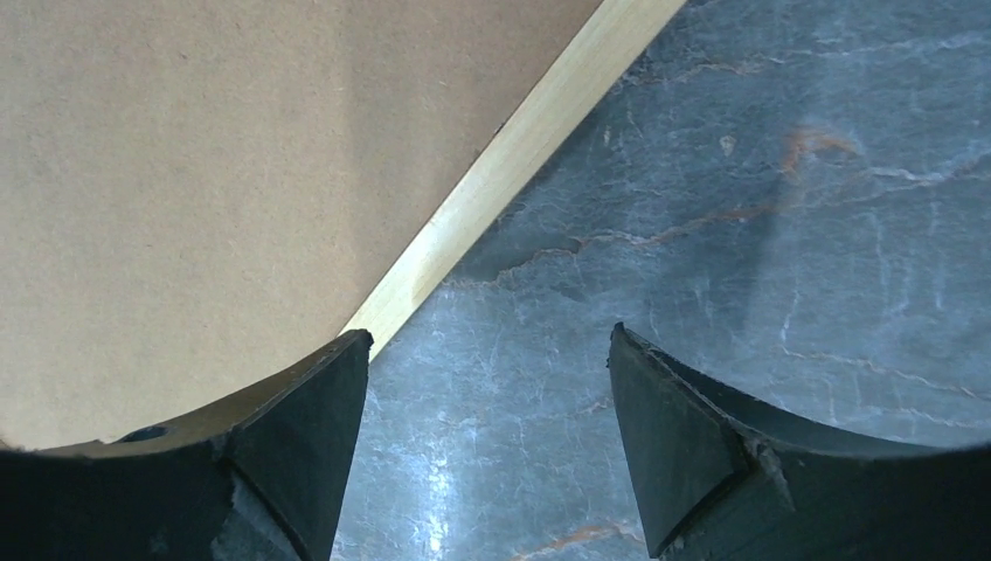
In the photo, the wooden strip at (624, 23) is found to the right of the gripper.
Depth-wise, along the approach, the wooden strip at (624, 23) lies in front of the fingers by six centimetres.
